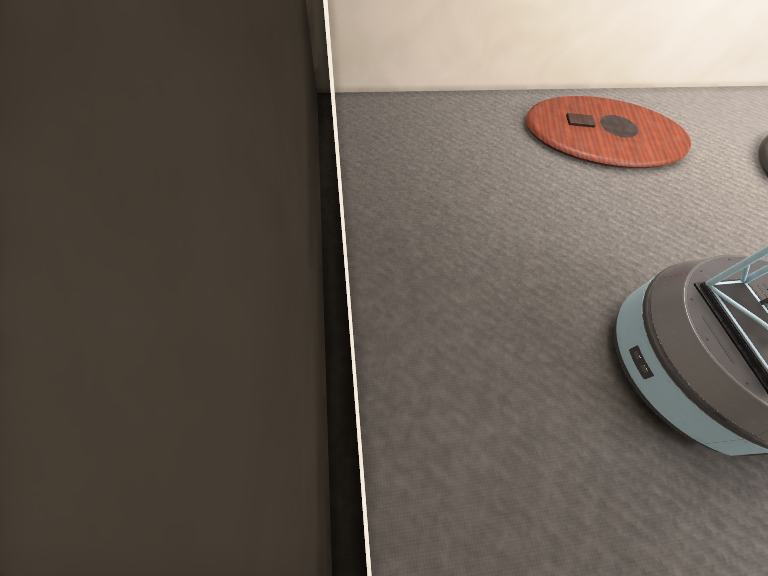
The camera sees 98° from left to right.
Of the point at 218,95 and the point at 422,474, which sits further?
the point at 422,474

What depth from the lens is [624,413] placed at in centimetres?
109.0

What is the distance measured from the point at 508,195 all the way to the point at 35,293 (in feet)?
5.539

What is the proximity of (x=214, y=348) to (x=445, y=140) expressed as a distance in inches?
70.46

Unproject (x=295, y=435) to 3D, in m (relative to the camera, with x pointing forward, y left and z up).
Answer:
(0.513, 0.137, -0.228)

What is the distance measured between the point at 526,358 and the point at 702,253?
101.9 cm

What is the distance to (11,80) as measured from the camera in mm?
104

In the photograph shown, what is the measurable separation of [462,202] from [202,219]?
1435mm

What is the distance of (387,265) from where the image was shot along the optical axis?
1.339m

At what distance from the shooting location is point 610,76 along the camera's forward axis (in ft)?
6.723

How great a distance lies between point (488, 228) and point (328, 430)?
1043mm

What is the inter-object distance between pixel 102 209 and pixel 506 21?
2.219 m

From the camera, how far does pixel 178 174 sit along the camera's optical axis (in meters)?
0.207

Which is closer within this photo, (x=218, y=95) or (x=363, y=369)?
(x=218, y=95)

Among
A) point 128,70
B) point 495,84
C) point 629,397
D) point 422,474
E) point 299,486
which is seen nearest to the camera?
point 128,70

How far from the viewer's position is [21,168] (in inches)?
4.15

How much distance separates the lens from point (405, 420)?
1045 mm

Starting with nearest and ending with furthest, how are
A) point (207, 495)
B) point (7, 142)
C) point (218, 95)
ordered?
1. point (7, 142)
2. point (207, 495)
3. point (218, 95)

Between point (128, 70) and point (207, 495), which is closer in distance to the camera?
point (128, 70)

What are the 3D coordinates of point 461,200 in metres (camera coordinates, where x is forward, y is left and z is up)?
(1.545, -0.360, 0.407)

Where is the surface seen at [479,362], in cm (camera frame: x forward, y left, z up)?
(115.3, -33.1, -25.8)

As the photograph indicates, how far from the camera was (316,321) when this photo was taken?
0.942 meters

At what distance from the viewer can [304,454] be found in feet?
1.904
